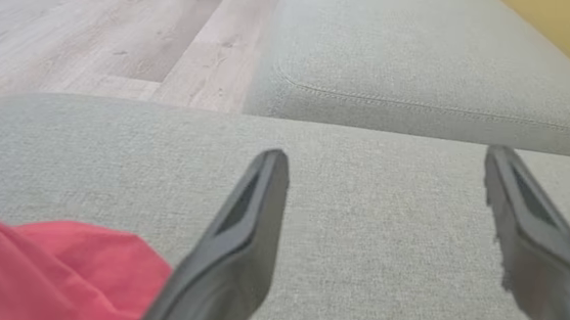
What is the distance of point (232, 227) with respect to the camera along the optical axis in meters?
0.09

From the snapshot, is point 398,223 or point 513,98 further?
point 513,98

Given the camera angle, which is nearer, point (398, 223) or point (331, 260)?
point (331, 260)

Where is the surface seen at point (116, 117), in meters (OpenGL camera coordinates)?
(-0.137, 0.037, -0.445)

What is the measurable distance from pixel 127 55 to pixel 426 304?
130.5 cm

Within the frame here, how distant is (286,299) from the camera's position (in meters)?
0.28

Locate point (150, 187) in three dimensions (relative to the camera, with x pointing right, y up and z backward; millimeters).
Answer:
(-86, -17, -353)

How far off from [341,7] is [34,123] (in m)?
0.54

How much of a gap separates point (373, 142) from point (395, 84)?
20.6 centimetres

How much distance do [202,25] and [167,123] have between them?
1334mm

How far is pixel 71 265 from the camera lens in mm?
208

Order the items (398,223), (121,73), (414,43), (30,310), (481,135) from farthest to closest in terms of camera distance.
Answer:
1. (121,73)
2. (414,43)
3. (481,135)
4. (398,223)
5. (30,310)

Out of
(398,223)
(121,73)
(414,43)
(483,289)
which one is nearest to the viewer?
(483,289)

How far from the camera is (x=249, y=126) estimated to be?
45.4cm

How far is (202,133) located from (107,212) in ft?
0.39

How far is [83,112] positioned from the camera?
0.45 metres

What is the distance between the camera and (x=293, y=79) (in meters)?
0.64

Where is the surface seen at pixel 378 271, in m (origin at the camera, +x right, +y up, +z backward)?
(0.055, -0.065, -0.293)

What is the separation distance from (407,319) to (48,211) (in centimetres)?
22.0

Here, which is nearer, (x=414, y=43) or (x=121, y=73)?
(x=414, y=43)

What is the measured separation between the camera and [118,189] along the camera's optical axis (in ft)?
1.15

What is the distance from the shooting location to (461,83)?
2.103ft

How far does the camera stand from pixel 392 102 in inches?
24.21
